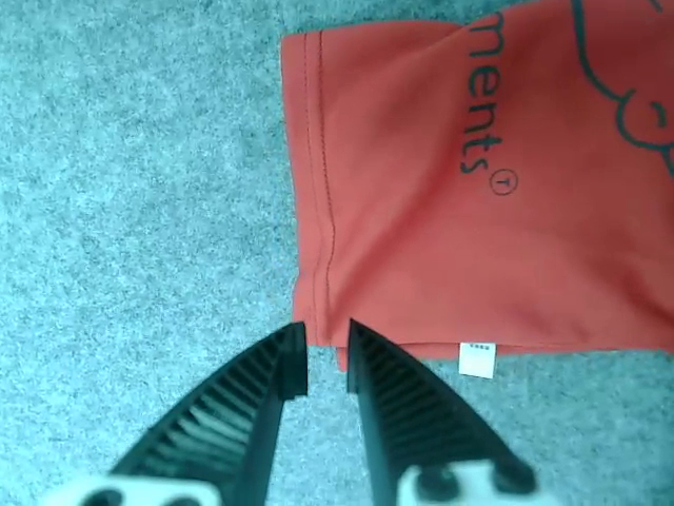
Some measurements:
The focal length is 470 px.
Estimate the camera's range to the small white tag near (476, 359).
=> 0.216 m
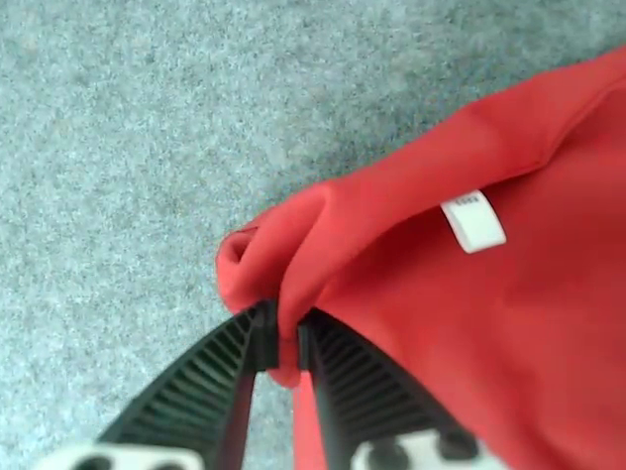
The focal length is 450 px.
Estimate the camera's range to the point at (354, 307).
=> 0.157 m
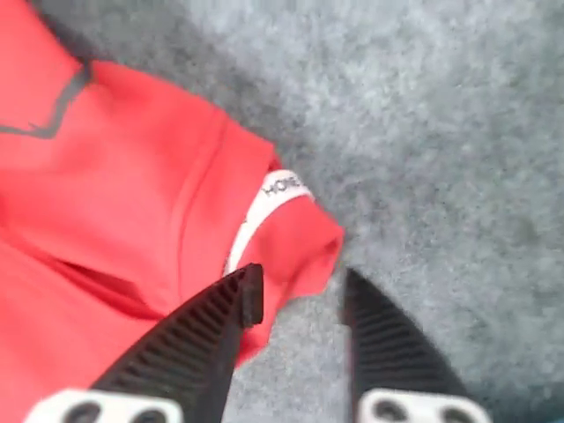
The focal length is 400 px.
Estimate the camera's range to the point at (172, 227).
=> 0.145 m
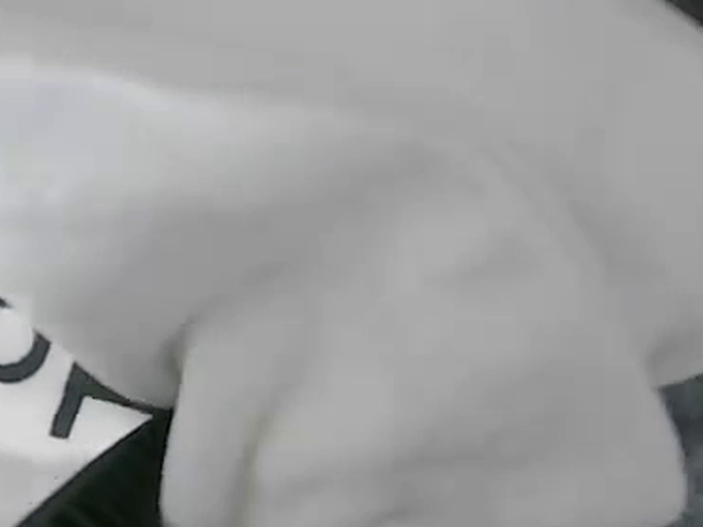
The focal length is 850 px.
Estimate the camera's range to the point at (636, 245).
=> 0.131 m
